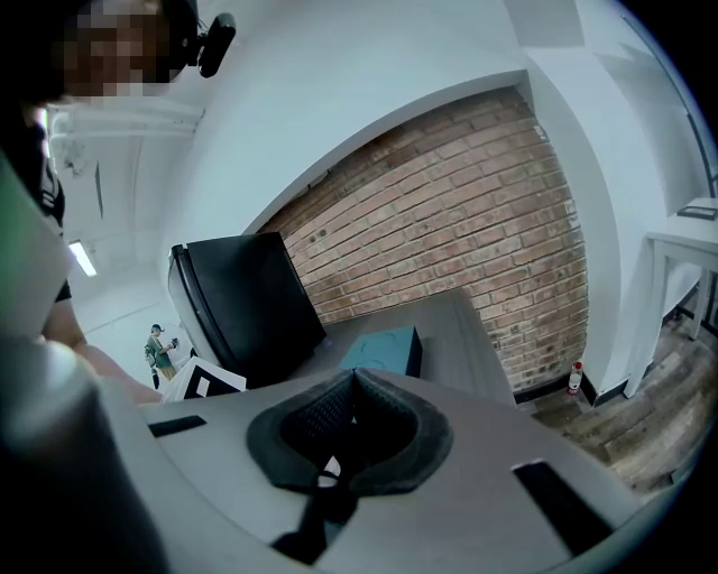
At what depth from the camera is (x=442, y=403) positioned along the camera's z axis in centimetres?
6.1

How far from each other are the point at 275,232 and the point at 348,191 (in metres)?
0.352

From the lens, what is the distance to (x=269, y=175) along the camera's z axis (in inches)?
25.92

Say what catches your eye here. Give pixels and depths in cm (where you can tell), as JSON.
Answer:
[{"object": "small bottle", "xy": [578, 378]}, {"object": "teal lid", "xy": [381, 351], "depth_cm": 32.1}]

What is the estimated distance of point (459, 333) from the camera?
0.363 metres

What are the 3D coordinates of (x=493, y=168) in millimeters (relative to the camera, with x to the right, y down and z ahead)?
(485, -408, 440)

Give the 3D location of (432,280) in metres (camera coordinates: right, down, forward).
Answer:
(0.300, -0.007, 0.643)

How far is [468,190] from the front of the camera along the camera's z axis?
0.501 m

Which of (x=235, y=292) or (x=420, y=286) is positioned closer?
(x=235, y=292)

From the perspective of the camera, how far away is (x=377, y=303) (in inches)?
30.15

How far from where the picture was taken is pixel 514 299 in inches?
20.61

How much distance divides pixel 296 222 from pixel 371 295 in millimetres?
536

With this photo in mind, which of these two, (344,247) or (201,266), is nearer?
(201,266)

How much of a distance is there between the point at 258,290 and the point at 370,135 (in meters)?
0.669

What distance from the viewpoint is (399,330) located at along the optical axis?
372 mm

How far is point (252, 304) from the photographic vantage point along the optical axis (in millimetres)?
454

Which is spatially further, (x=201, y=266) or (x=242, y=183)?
(x=242, y=183)

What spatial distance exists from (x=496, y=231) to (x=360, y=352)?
61.7 cm
